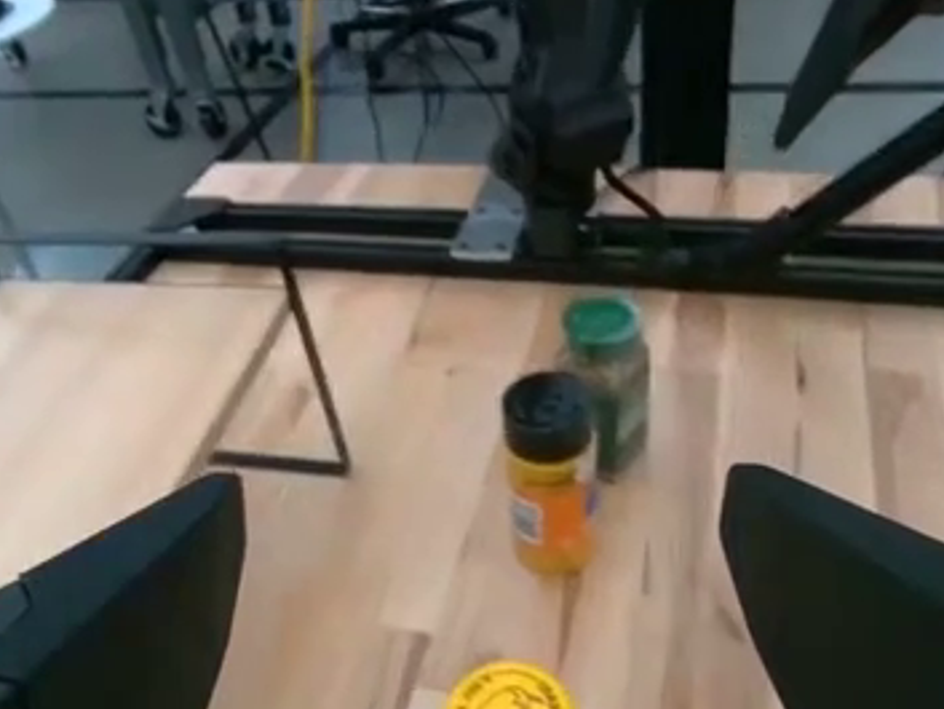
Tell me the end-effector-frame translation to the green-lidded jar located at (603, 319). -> Shift 3.7 inches right, 3.2 inches down and 14.1 inches forward.
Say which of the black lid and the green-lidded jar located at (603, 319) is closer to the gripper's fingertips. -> The black lid — that one's closer.
